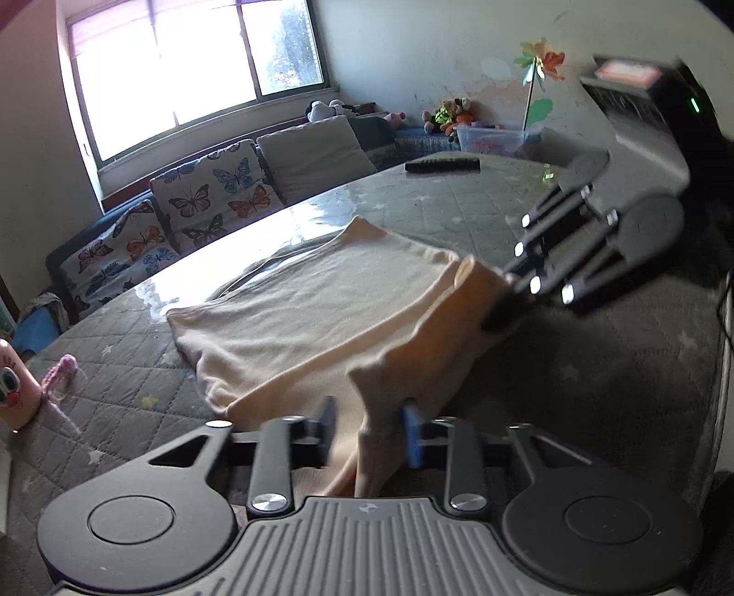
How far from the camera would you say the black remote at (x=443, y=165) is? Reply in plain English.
The distance between the camera and the black remote at (x=443, y=165) comes out to 66.7 cm.
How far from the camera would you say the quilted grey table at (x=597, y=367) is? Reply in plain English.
The distance between the camera and the quilted grey table at (x=597, y=367) comes out to 20.6 cm.
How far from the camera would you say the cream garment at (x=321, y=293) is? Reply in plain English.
The distance between the camera and the cream garment at (x=321, y=293) comes out to 34.7 cm.
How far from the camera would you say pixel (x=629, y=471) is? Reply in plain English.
The distance between the camera and pixel (x=629, y=471) comes out to 14.0 cm.
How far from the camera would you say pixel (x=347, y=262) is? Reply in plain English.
The distance between the camera and pixel (x=347, y=262) comes out to 39.2 cm.
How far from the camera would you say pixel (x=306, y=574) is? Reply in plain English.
The distance between the camera and pixel (x=306, y=574) comes out to 4.3 cm.
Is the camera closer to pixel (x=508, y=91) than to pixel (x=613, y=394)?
no
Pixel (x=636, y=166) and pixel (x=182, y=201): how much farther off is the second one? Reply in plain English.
Pixel (x=182, y=201) is farther from the camera than pixel (x=636, y=166) by 134.4 cm.
